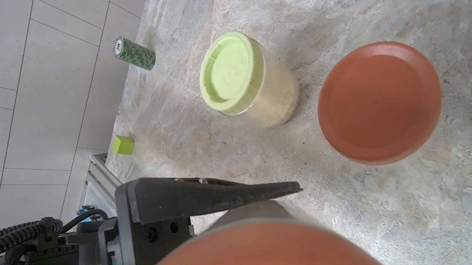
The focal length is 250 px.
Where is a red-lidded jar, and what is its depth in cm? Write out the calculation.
Location: (379, 101)
Edge pixels: (377, 164), (382, 42)
Span in pixels = sqrt((382 - 377)^2 + (164 - 42)^2) = 122 px
Real span ≈ 8.3 cm
Depth = focal length * real span / span in pixels = 250 * 8.3 / 122 = 17.0 cm
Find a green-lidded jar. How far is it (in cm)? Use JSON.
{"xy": [246, 78], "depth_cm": 25.2}
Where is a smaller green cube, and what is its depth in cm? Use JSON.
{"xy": [123, 145], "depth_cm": 55.6}
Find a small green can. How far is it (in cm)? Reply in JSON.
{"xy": [133, 52], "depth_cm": 50.2}
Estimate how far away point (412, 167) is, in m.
0.263
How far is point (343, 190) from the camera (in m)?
0.302
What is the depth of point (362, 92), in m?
0.188
